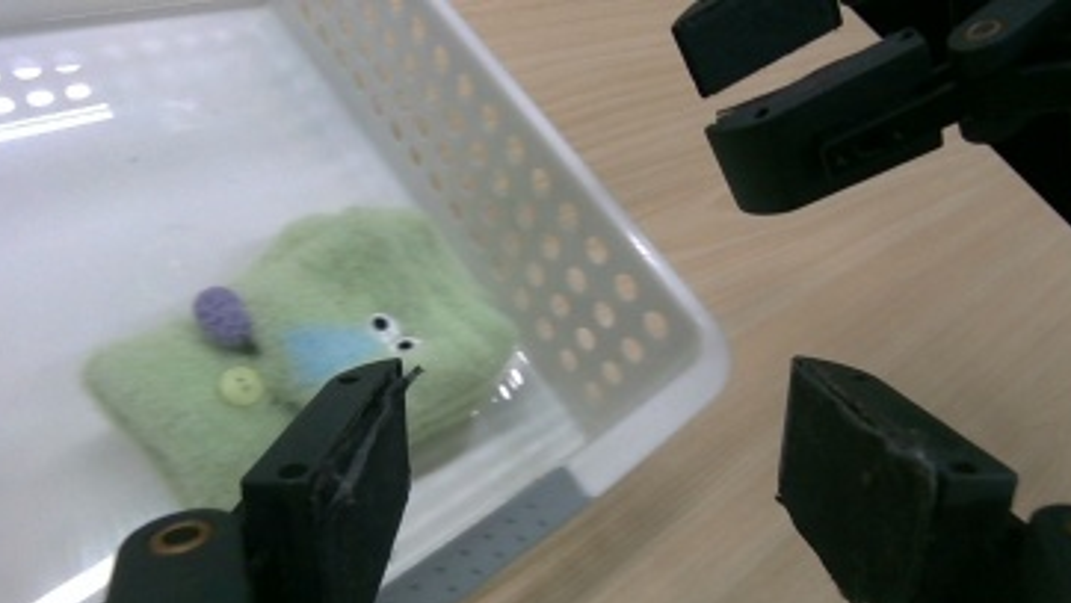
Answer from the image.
What's the spatial distance between the white perforated basket at x=143, y=128 and the purple bobble at x=223, y=317?
5.1 in
For my depth test, please say which of the purple bobble and the white perforated basket is the farther object.
The white perforated basket
